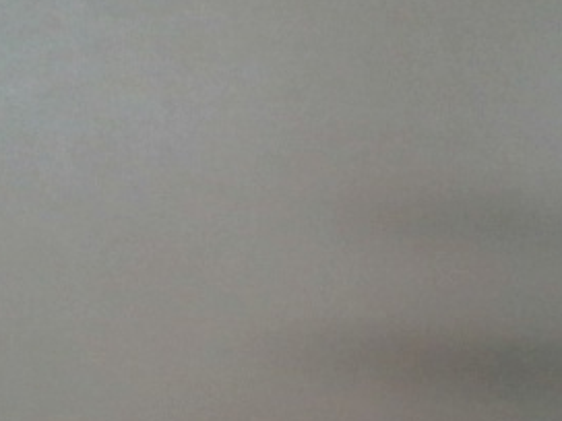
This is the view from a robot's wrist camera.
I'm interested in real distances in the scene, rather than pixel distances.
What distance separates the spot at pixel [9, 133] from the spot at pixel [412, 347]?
0.322 m
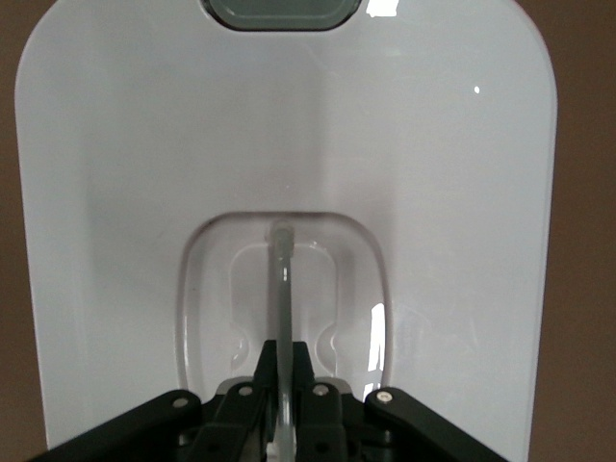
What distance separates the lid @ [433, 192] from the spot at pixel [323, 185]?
0.046 m
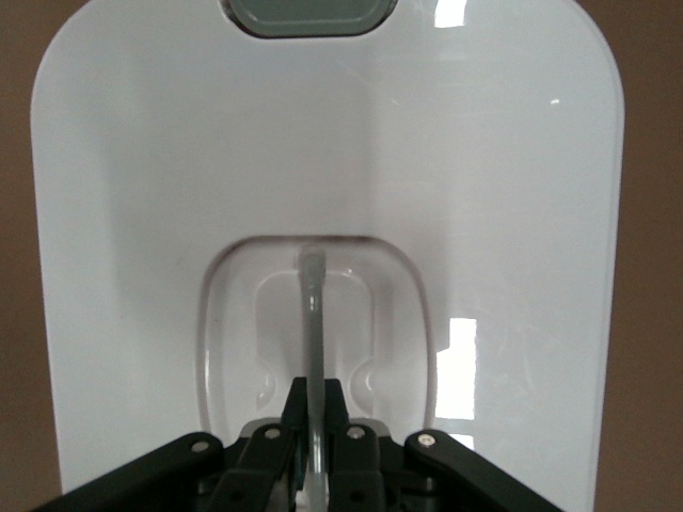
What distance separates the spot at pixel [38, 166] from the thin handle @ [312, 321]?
0.140 m
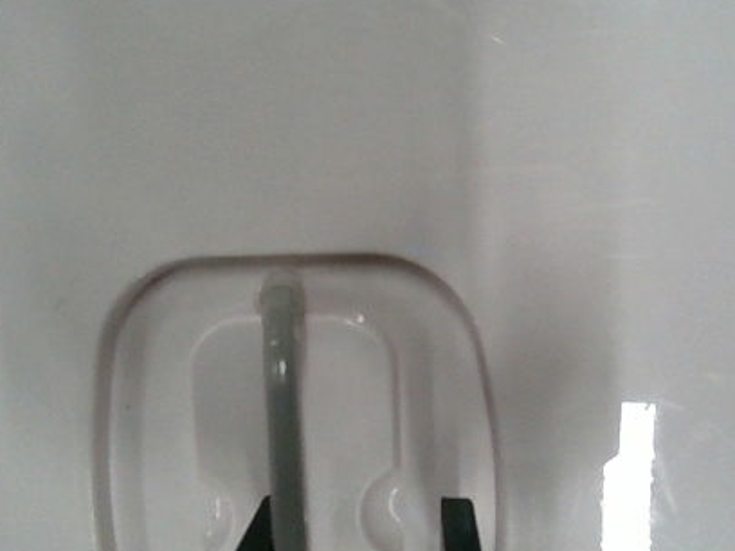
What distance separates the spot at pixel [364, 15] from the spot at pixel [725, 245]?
0.091 m
